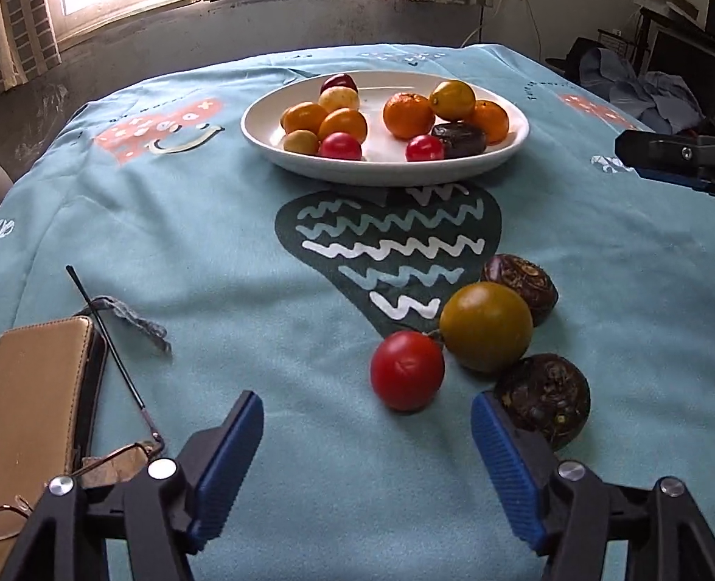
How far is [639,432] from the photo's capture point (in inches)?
4.94

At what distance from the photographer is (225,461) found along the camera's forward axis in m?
0.081

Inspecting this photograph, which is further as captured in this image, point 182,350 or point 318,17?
point 318,17

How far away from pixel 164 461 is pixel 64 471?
0.308ft

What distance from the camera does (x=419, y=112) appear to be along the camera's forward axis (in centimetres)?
28.6

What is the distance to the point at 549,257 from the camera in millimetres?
209

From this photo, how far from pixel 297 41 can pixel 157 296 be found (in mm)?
1092

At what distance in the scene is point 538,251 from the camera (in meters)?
0.213

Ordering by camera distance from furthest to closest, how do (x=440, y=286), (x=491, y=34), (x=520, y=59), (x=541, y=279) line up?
1. (x=491, y=34)
2. (x=520, y=59)
3. (x=440, y=286)
4. (x=541, y=279)

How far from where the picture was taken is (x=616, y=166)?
11.45 inches

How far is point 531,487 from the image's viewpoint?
6.7 centimetres

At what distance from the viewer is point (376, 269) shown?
204 mm

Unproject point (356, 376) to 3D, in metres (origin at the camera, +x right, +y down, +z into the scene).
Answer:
(0.000, 0.037, 0.158)

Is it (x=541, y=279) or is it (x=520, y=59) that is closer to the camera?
(x=541, y=279)

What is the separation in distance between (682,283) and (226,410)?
11.51 inches

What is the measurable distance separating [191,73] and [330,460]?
659 mm

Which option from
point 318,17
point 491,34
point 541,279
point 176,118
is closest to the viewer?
point 541,279

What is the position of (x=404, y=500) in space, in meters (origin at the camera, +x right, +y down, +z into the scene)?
(0.017, 0.077, 0.121)

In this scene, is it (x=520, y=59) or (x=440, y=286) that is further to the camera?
(x=520, y=59)

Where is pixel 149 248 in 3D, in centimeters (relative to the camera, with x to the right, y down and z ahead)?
(-13.3, -2.7, 21.3)

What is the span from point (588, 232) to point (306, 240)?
0.192 m

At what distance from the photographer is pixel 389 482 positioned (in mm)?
126

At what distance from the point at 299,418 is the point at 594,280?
184mm
